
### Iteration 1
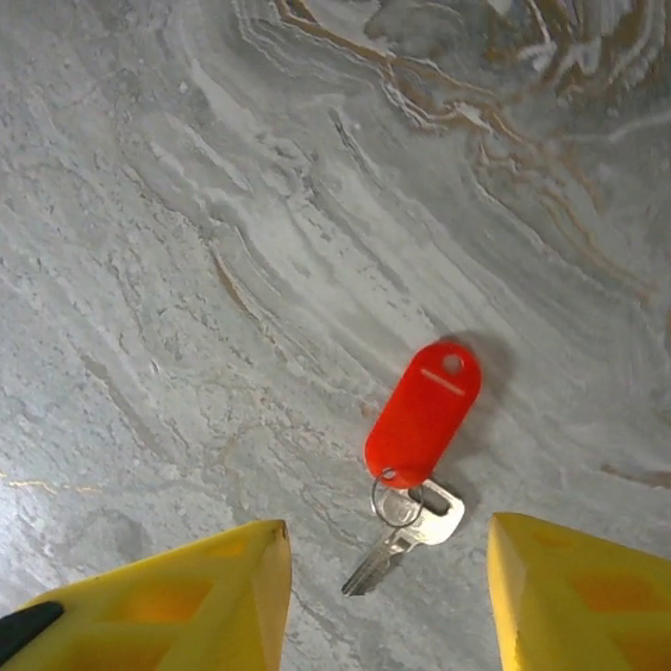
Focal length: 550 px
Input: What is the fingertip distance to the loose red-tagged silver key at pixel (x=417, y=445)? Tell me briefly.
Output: Around 7.1 cm, I'd say.

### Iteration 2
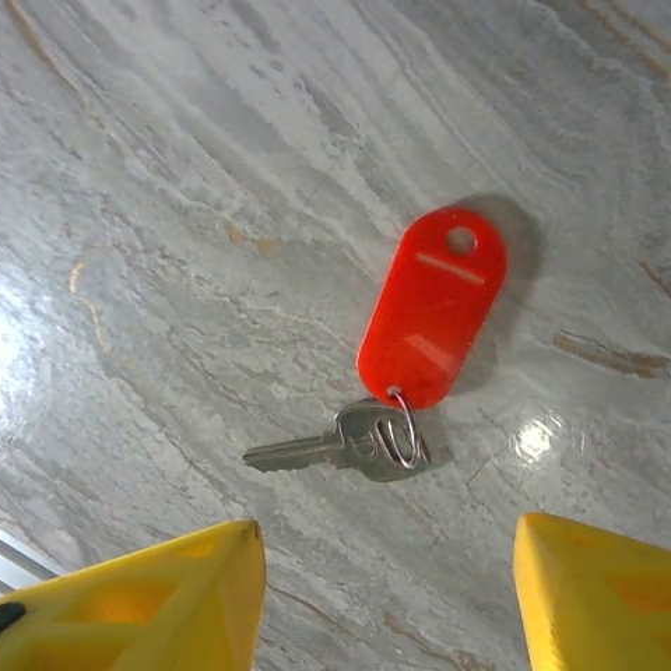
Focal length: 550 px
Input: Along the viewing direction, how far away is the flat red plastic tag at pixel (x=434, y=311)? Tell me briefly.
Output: About 11.3 cm from the camera.
